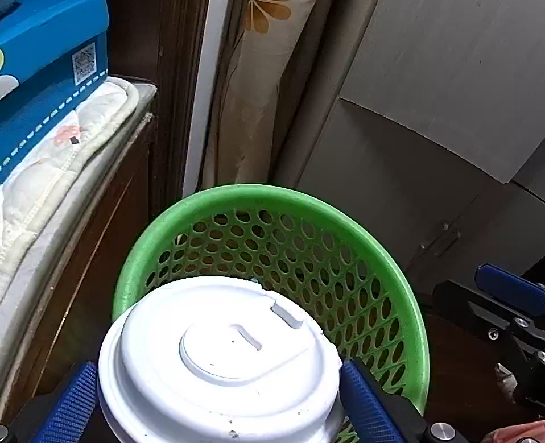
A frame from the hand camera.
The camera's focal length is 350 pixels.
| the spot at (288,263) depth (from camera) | 15.1 inches |
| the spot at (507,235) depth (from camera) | 27.6 inches |
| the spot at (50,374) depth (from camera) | 7.6 inches |
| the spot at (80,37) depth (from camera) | 7.6 inches |
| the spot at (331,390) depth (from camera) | 4.1 inches |
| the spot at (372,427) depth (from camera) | 3.3 inches |
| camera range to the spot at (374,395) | 3.6 inches |
